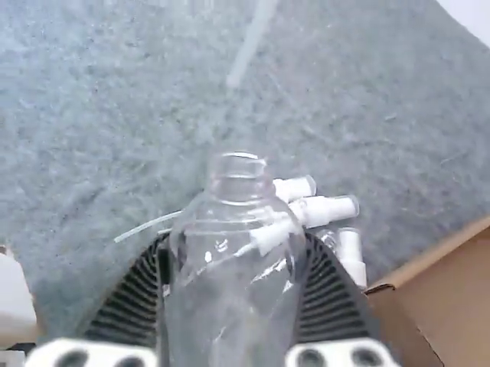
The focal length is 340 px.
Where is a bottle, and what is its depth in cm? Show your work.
Location: (232, 300)
Edge pixels: (172, 256), (303, 265)
Size in pixels = sqrt((303 - 172)**2 + (265 - 256)**2) = 131 px
Physical size ~ 4.4 cm
Depth = focal length * physical size / size in pixels = 340 * 4.4 / 131 = 11.4 cm
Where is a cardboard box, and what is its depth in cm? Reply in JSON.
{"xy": [431, 305], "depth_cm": 24.2}
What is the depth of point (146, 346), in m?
0.08
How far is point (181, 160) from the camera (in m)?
0.27
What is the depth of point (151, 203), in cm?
25.0
